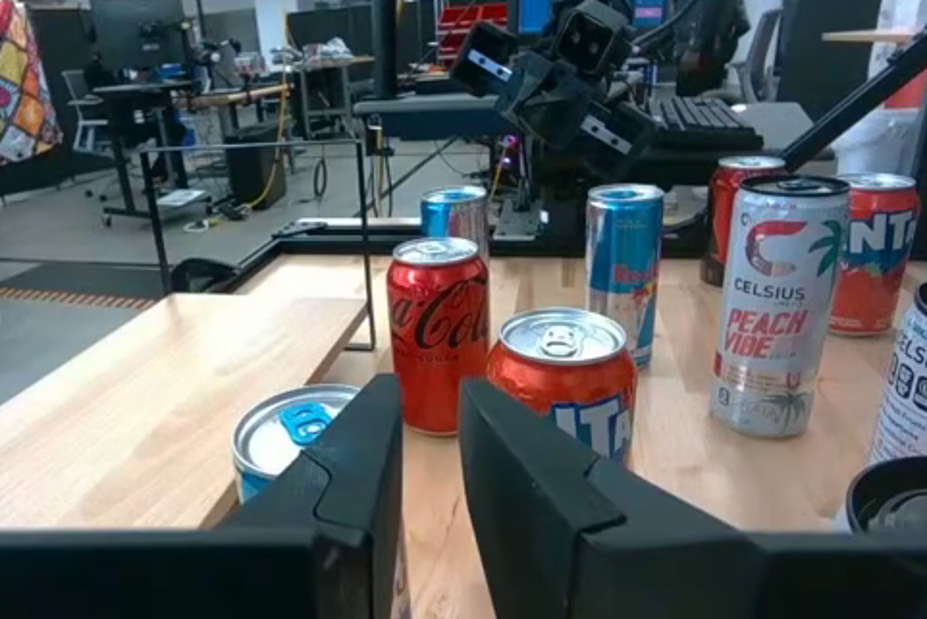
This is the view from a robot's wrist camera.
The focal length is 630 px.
Input: Please find the distance between the red dented cola can at x=438, y=270 and the gripper's fingertips.
Output: 27.1 cm
Input: What's the straight-line gap from fingertip to the orange-red can at x=563, y=367?
Output: 16.0 cm
Input: Tell me the gap between the fingertips and the blue-tabbed can at x=623, y=203.
Output: 36.8 cm
